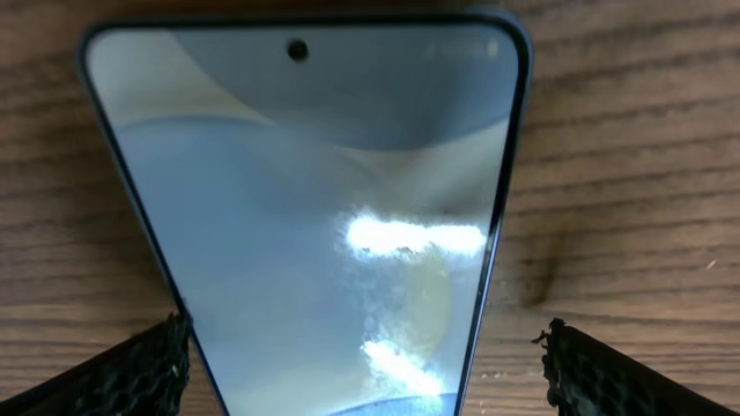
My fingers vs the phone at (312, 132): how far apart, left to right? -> 0.9 centimeters to the left to line up with the phone at (312, 132).
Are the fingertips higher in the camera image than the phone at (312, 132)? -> No.
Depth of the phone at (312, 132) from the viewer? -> 6.7 centimeters.
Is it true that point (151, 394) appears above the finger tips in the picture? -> No.
